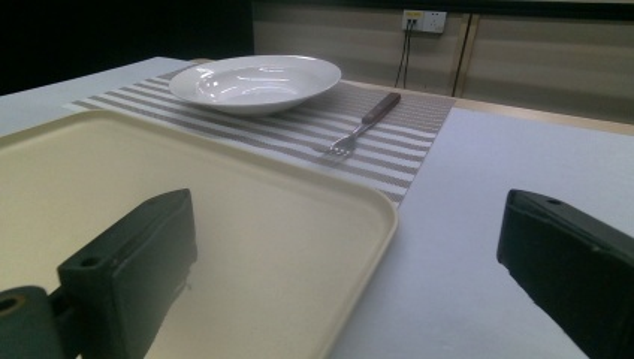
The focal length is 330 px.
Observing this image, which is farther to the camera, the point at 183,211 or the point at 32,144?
the point at 32,144

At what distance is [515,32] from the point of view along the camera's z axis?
124.2 centimetres

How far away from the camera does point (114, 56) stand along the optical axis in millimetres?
848

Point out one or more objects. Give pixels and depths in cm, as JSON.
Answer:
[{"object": "beige plastic tray", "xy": [225, 202], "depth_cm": 24.1}, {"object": "striped placemat", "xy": [404, 141], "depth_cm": 32.9}]

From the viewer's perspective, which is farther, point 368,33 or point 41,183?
point 368,33

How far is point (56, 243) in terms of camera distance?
20.8 cm

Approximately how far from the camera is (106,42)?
825 millimetres

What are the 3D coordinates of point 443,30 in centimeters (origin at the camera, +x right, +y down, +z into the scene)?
(52.6, -61.5, 134.0)

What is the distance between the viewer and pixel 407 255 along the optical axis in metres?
0.199

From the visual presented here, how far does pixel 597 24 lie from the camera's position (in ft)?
3.706

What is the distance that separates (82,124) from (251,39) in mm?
1169

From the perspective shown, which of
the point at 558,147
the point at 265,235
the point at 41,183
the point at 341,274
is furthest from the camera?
the point at 558,147

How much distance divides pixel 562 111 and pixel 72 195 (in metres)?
1.591

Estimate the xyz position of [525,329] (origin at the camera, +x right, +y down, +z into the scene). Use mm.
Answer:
(101, 73, 156)

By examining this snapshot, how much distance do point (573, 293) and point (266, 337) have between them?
12.6 cm

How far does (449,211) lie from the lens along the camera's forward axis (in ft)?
0.766

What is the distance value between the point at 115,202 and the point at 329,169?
0.555 feet

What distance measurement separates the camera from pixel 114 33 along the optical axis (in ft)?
2.738
